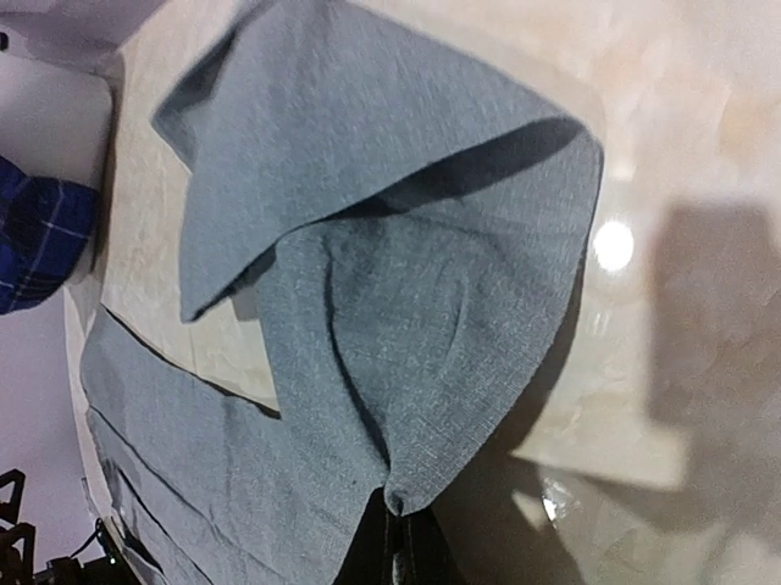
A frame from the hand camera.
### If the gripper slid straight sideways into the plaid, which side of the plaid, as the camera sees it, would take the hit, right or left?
right

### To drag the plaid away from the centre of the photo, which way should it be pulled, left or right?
left

